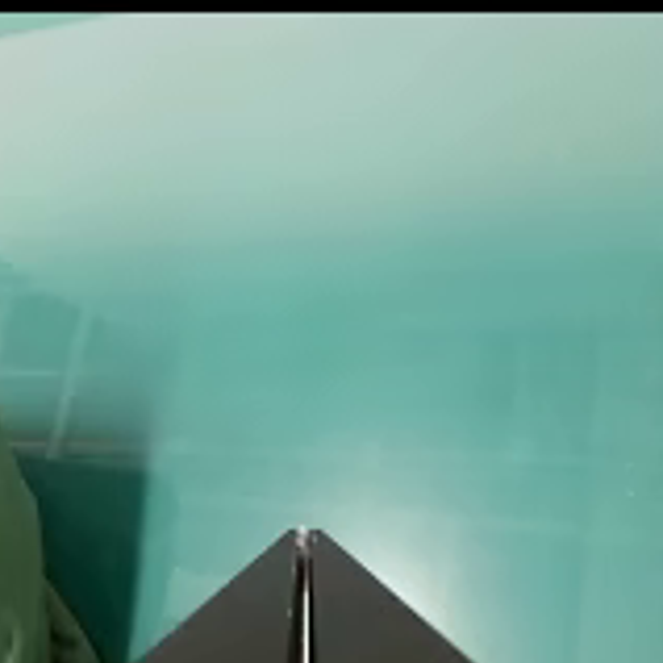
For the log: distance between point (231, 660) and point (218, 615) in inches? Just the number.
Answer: 0.6
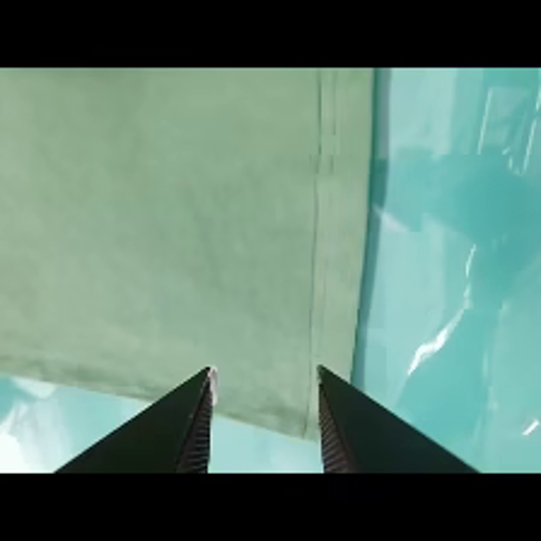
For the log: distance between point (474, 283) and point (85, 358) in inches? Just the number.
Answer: 9.1
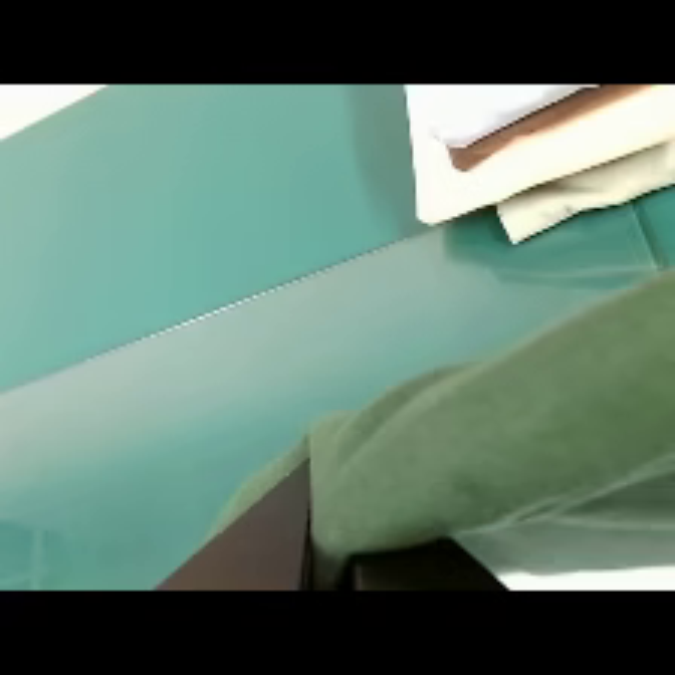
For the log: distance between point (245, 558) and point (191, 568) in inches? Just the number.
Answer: 0.4
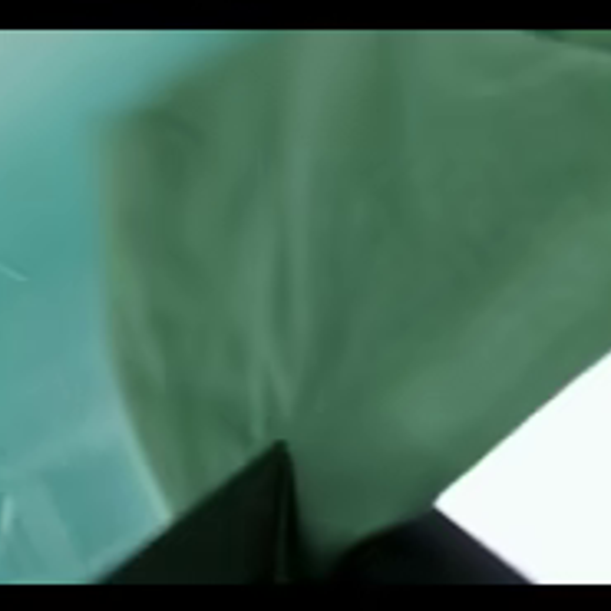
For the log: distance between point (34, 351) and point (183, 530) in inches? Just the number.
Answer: 14.4
